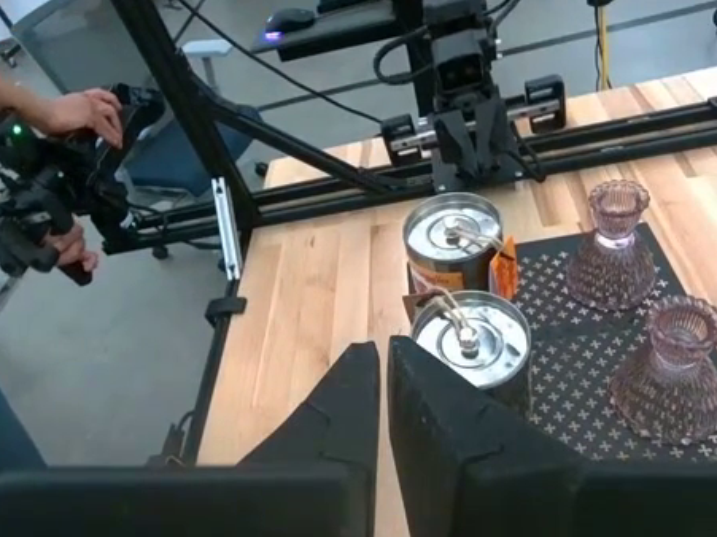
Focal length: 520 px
what's the real distance the point at (86, 463) to the point at (148, 324)
Answer in a sentence.
Going straight from the point at (86, 463) to the point at (148, 324) covers 0.56 m.

Find the depth of the point at (472, 102). Answer in a sentence.
From the viewpoint of this photo, the point at (472, 102) is 0.52 m away.

What is the depth value of the point at (379, 318)? Answer in a sentence.
Measured from the camera, the point at (379, 318) is 0.65 m away.

Estimate the camera's range to the point at (282, 38). Answer in a sentence.
The distance between the lens and the point at (282, 38) is 1.17 m.

For the point at (708, 15) and the point at (27, 23), how much farther from the camera is the first? Answer in a sentence.
Taking the point at (27, 23) as the reference, the point at (708, 15) is farther away by 0.77 m.

